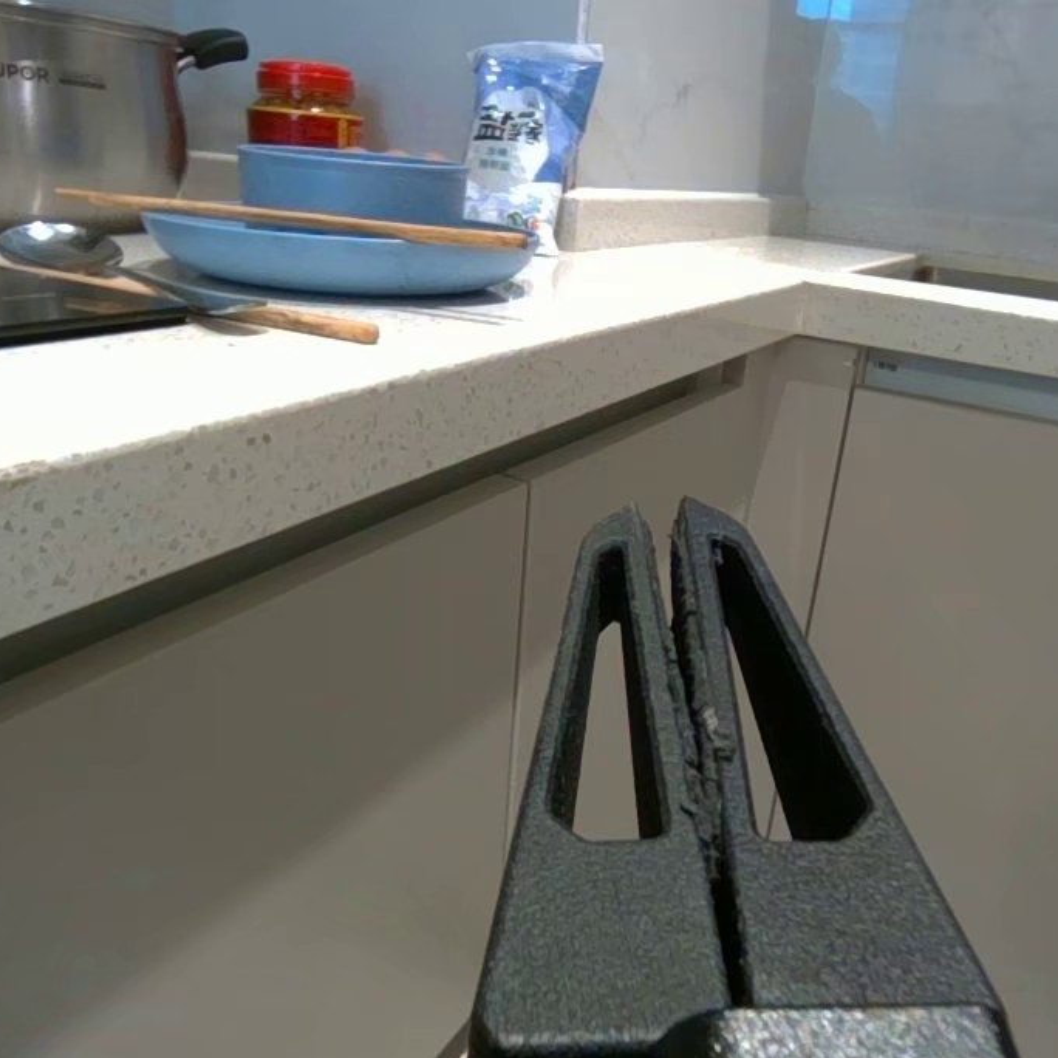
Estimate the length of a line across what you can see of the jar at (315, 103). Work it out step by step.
Real span ≈ 7.8 cm
Endpoints: (256, 99), (352, 106)
Span in the image = sqrt((352 - 256)^2 + (106 - 99)^2) = 96 px
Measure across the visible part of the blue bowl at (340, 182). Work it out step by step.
Real span ≈ 11.3 cm
Endpoints: (241, 173), (464, 194)
Span in the image = sqrt((464 - 241)^2 + (194 - 173)^2) = 224 px
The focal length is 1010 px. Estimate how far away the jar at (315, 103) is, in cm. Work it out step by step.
Distance = focal length * real span / span in the image = 1010 * 7.8 / 96 = 82.1 cm
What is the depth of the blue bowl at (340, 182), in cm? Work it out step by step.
Distance = focal length * real span / span in the image = 1010 * 11.3 / 224 = 51.0 cm
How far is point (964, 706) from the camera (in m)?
0.825
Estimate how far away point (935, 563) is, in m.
0.799
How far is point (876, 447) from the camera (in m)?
0.795
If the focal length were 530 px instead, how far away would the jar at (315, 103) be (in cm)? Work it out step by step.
Distance = focal length * real span / span in the image = 530 * 7.8 / 96 = 43.1 cm
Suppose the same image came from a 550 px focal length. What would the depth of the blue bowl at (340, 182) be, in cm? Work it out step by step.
Distance = focal length * real span / span in the image = 550 * 11.3 / 224 = 27.7 cm
